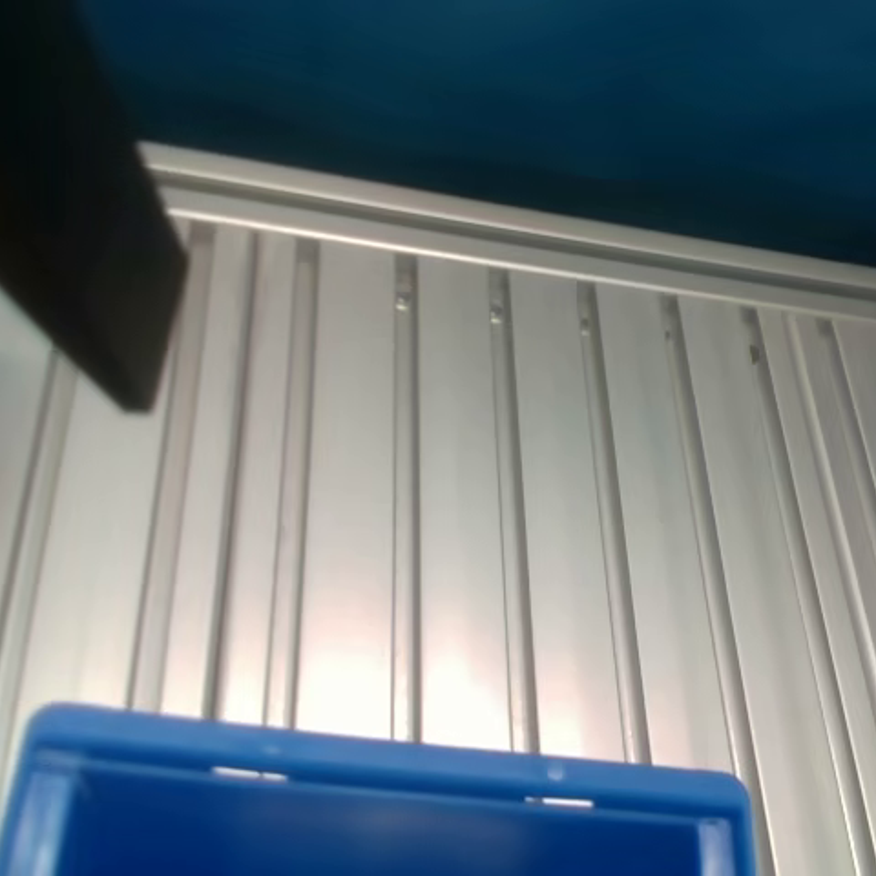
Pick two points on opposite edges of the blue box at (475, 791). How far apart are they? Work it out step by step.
Actual span ≈ 14.8 cm
Edge pixels: (13, 791), (743, 791)
Apparent span = 743 - 13 = 730 px
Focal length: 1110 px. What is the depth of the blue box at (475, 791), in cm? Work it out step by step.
Depth = focal length · actual span / apparent span = 1110 · 14.8 / 730 = 22.5 cm
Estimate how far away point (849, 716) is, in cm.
41.8
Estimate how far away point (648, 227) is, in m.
0.619
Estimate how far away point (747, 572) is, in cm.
43.8
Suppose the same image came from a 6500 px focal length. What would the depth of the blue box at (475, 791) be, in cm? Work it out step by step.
Depth = focal length · actual span / apparent span = 6500 · 14.8 / 730 = 131.8 cm
